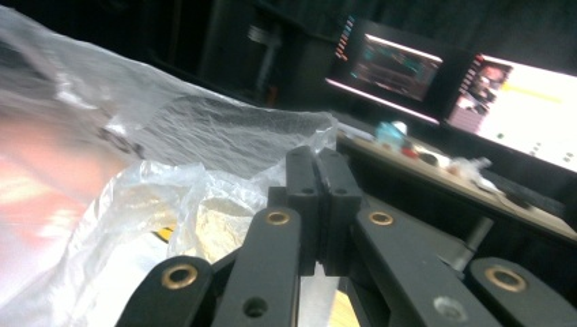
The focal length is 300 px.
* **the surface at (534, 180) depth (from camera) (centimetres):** 129
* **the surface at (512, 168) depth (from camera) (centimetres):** 131
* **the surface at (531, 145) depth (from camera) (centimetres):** 120
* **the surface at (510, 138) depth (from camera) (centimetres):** 124
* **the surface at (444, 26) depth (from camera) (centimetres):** 165
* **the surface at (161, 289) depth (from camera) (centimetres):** 5
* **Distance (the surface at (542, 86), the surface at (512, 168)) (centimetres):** 35
